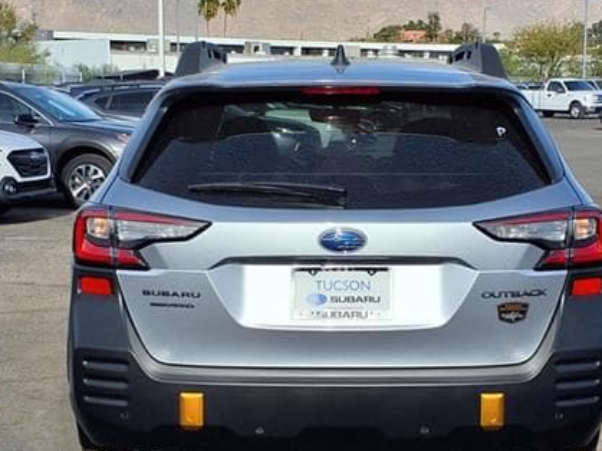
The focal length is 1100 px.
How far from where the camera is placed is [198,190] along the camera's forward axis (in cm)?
393

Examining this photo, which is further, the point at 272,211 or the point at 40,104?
the point at 40,104

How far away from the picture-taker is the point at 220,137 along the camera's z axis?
4.13 m

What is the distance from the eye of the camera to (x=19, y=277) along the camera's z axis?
33.5ft

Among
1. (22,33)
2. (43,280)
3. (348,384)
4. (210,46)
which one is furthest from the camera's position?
(22,33)

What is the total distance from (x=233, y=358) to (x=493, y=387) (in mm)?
905

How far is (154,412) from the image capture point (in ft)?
12.8

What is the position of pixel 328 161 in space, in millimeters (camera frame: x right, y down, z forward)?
(99, -232, 4012)

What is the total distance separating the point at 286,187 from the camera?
3890 millimetres

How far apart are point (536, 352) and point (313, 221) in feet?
2.97

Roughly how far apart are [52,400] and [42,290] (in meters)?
3.32

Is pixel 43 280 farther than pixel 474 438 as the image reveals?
Yes

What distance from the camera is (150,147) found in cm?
413

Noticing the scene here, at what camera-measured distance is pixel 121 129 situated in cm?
1552

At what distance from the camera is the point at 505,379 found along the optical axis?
3800 mm

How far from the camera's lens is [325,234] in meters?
3.77

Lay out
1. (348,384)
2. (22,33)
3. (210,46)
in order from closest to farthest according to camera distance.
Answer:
(348,384) < (210,46) < (22,33)

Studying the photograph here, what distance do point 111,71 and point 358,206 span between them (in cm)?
5739

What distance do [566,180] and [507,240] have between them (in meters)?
0.42

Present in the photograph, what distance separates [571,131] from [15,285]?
31.3m

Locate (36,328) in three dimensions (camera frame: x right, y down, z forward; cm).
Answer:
(-196, 76, 825)

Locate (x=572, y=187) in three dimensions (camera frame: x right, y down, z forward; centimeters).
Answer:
(99, -14, 401)
